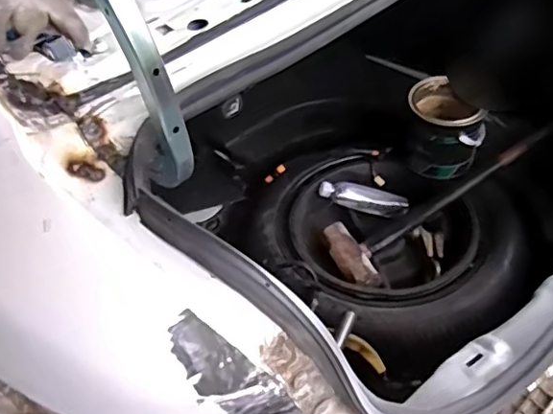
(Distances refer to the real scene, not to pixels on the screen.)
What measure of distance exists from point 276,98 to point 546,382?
849 mm

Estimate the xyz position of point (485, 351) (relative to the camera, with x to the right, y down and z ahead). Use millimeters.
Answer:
(267, 185, 723)

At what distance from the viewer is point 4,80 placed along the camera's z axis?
1.787ft

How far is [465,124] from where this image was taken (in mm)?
1142

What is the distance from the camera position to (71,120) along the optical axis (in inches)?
20.90

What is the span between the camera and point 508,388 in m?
0.665

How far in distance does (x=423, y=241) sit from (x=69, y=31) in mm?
817

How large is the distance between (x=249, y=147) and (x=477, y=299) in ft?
2.033

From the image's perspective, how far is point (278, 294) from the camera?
1.497 feet

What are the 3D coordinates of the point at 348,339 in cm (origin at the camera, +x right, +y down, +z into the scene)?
(12.5, 22.8, 97.1)

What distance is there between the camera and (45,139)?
52.4 centimetres

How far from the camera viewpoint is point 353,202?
4.231 feet

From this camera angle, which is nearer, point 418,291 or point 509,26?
point 418,291

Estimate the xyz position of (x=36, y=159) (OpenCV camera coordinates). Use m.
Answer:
(-0.217, -0.043, 0.516)

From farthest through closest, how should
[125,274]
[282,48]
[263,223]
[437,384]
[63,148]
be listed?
[263,223]
[437,384]
[282,48]
[63,148]
[125,274]

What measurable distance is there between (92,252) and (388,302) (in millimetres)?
679

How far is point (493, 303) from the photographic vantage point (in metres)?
1.005

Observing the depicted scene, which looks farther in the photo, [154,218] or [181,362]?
[154,218]

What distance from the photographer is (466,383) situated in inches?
26.91

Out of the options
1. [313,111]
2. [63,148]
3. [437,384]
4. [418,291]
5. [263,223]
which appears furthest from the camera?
[313,111]

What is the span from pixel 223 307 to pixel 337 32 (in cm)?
34.1

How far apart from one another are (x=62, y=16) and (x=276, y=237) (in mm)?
674
